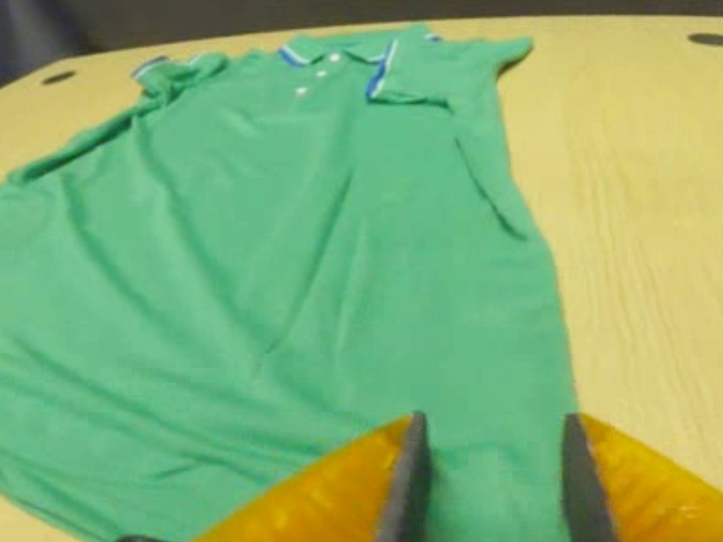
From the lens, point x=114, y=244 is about twelve inches away.
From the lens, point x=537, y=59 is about nineteen inches away.
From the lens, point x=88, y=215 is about fourteen inches away.
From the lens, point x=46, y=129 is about twenty-one inches away.
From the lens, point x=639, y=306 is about eight inches away.
